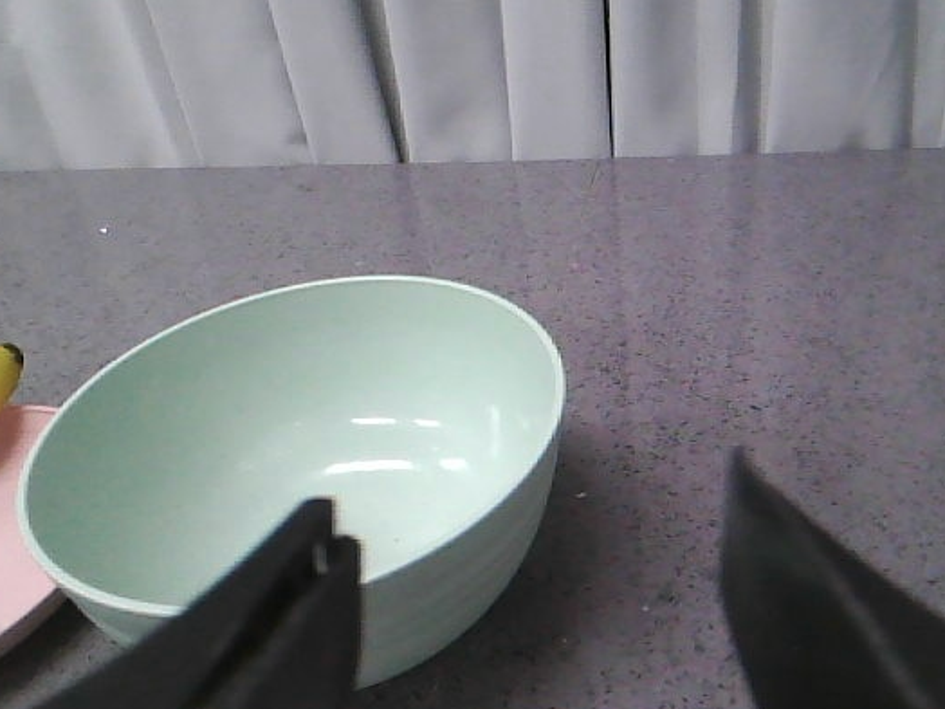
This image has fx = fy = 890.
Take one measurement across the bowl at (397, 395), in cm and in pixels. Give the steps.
True size ≈ 19.3 cm
Edge pixels: (53, 420), (541, 508)
Size in pixels = √((541 - 53)² + (508 - 420)²) = 496 px
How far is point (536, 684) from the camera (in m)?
0.333
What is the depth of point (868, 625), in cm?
7.9
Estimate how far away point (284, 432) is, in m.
0.424
